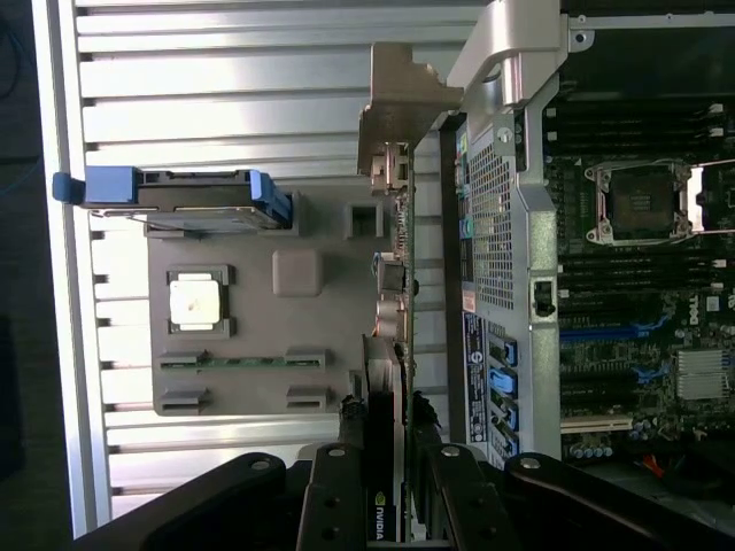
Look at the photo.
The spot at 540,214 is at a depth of 25.2 cm.
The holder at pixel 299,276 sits 27.2 cm from the camera.
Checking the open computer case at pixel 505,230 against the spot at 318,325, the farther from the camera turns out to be the spot at 318,325.
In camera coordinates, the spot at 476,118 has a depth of 34.4 cm.
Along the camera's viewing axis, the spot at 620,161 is 40.1 cm out.
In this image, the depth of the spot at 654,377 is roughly 41.1 cm.
